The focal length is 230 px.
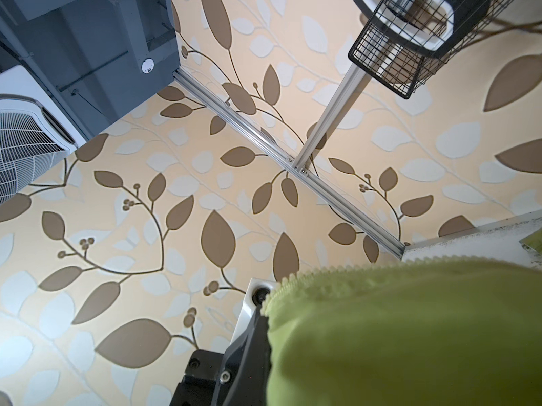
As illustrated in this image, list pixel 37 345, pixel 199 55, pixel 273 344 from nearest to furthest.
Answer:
1. pixel 273 344
2. pixel 37 345
3. pixel 199 55

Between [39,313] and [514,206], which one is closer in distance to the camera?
[514,206]

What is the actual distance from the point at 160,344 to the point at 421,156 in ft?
2.347

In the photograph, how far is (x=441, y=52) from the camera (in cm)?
23.2

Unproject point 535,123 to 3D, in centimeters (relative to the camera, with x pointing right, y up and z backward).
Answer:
(40.7, 11.5, -34.8)

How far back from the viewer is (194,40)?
2.150 feet

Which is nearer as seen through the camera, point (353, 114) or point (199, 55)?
point (353, 114)

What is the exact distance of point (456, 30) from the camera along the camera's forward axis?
0.214 m

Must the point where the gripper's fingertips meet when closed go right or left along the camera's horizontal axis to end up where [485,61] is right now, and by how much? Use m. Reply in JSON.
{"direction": "right", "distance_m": 0.316}

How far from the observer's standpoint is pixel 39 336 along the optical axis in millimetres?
497

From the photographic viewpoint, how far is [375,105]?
47.5cm

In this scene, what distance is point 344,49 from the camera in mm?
432

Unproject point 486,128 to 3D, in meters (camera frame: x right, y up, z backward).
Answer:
(0.370, 0.121, -0.388)

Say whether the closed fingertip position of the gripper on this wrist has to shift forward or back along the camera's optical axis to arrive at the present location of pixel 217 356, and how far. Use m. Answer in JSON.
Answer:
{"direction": "forward", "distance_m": 0.074}

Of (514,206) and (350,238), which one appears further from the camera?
(350,238)

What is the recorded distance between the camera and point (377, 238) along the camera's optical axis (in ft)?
2.467

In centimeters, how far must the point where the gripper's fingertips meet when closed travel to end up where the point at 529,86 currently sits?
48.2

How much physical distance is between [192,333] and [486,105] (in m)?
0.730

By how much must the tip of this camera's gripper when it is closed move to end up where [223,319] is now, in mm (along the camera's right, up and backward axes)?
(-120, -231, -492)

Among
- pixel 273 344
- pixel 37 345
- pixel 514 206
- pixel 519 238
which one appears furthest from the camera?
pixel 37 345

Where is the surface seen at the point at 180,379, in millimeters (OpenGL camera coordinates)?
(-207, -378, -527)

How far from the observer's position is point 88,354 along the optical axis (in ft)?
1.658

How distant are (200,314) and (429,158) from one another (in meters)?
0.633

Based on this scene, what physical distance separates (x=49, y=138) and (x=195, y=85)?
5.450ft

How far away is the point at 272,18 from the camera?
476mm

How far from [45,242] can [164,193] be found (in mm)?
285

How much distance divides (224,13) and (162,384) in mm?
818
